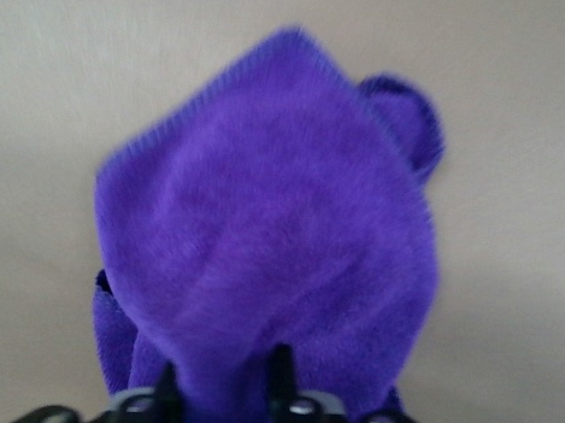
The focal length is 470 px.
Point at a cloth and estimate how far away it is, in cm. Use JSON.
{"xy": [262, 218], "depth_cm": 16.1}
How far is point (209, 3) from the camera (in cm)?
18.5
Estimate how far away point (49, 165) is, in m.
0.192
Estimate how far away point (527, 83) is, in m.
0.176
